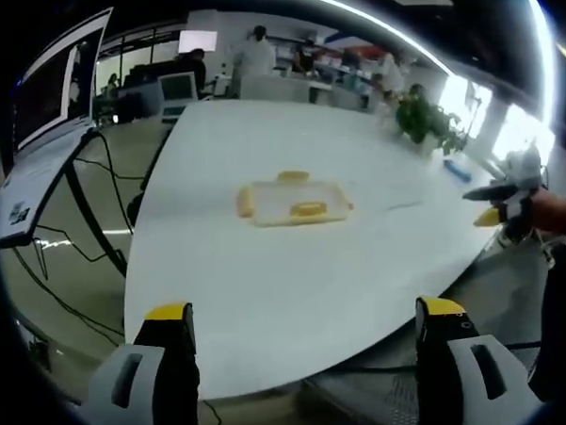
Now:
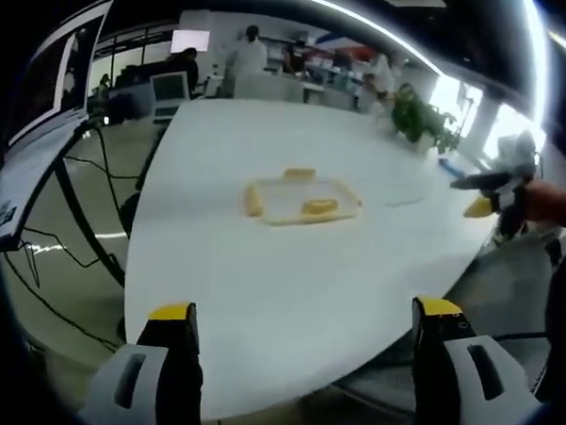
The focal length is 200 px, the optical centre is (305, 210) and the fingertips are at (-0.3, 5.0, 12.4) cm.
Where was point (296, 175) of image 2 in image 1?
[290, 178]
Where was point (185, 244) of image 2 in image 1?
[181, 242]
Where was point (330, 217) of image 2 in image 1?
[318, 219]
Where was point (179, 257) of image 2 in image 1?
[175, 254]
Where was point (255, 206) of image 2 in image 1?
[247, 208]
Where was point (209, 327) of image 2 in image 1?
[206, 327]
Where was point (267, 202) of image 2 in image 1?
[260, 204]
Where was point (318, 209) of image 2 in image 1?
[307, 211]
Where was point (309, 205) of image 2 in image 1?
[297, 208]
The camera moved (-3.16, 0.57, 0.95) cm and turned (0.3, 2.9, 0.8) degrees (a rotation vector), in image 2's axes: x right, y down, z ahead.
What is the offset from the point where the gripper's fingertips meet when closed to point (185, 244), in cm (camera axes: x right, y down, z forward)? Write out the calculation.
Match in image 1: (181, 242)
Lens distortion: too large to triangulate
Depth ≈ 22.4 cm
Right of the camera ≈ -15.6 cm
Down from the camera ≈ 4.4 cm
Offset = (right, down, depth) − fingertips = (-15.6, 4.4, 22.4) − (-0.3, 5.0, 12.4) = (-15.3, -0.6, 10.0) cm
Would the fingertips close on that exact spot? no
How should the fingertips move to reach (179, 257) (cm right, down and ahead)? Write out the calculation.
Match in image 1: (175, 254)
Lens distortion: too large to triangulate
Depth ≈ 20.7 cm
Right of the camera ≈ -15.5 cm
Down from the camera ≈ 5.8 cm
Offset = (right, down, depth) − fingertips = (-15.5, 5.8, 20.7) − (-0.3, 5.0, 12.4) = (-15.2, 0.8, 8.3) cm
Would the fingertips close on that exact spot? no
